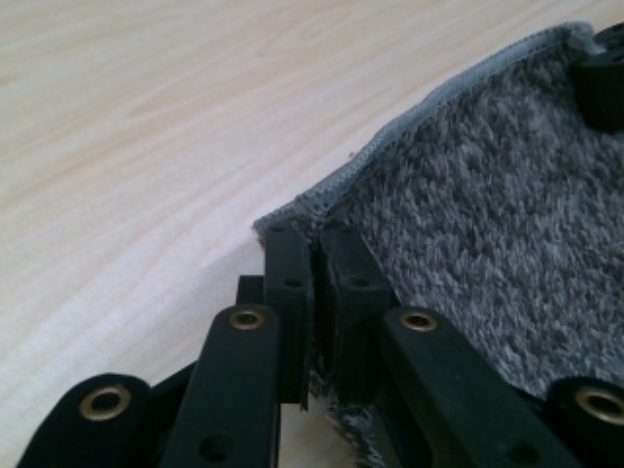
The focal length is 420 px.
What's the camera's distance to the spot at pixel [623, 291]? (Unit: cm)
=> approximately 13.9 centimetres
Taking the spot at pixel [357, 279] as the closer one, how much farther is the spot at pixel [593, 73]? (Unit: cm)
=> approximately 2.8 centimetres
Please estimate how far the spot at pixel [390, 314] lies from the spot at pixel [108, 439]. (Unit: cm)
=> approximately 4.7 centimetres
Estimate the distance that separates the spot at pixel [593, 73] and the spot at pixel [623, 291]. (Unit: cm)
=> approximately 7.0 centimetres
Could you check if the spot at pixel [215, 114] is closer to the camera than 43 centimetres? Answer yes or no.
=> yes
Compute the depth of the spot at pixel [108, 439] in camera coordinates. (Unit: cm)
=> approximately 5.1 centimetres
